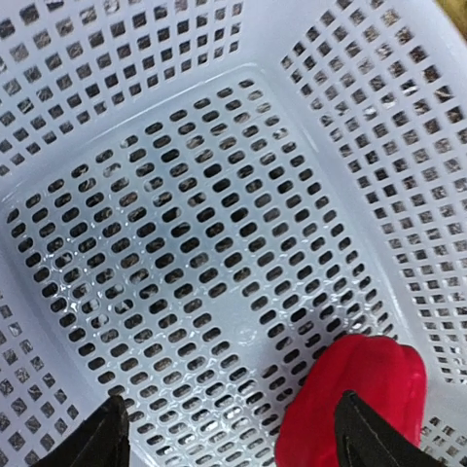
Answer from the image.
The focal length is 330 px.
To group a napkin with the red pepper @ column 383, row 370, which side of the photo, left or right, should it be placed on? Right.
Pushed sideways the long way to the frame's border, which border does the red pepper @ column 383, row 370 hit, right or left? Left.
